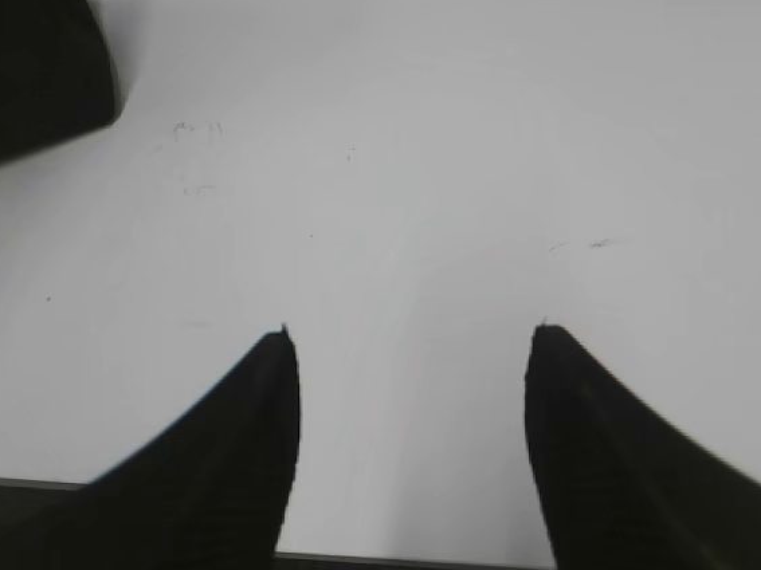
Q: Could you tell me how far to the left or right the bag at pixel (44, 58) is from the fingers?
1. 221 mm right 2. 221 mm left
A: 2
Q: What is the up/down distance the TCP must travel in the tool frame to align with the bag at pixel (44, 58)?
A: 10 mm up
